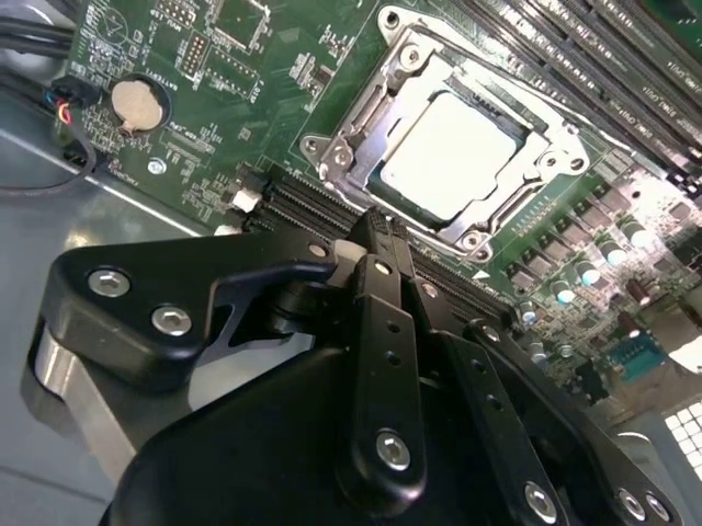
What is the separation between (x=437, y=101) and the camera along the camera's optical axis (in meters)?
0.16

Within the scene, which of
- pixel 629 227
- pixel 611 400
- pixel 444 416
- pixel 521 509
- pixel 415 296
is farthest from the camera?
pixel 611 400

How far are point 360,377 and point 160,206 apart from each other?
16.1 cm

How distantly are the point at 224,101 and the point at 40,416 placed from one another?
0.431 ft

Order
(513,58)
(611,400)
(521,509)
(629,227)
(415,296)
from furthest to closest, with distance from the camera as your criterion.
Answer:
(611,400), (629,227), (513,58), (415,296), (521,509)

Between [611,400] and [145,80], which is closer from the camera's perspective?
[145,80]

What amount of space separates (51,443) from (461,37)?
0.18 meters

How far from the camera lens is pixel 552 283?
8.39 inches

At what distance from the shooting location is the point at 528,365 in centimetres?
10.9

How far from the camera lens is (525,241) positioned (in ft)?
0.66

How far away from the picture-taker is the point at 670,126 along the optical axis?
0.535ft

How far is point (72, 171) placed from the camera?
0.18 meters

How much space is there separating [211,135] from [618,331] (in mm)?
225

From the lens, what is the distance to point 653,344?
0.22 meters

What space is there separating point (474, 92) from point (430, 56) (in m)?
0.02

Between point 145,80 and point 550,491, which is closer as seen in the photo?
point 550,491

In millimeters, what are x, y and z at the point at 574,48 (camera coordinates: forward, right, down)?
(151, 79, -75)

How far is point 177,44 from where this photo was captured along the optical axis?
161mm

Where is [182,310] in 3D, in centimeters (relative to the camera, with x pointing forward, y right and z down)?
(7.3, -2.8, 0.8)

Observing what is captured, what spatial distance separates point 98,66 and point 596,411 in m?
0.28

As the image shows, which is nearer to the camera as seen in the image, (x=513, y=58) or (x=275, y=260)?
(x=275, y=260)

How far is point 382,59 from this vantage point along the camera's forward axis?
157mm

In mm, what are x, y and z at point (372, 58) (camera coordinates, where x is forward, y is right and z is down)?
(159, 9, -74)
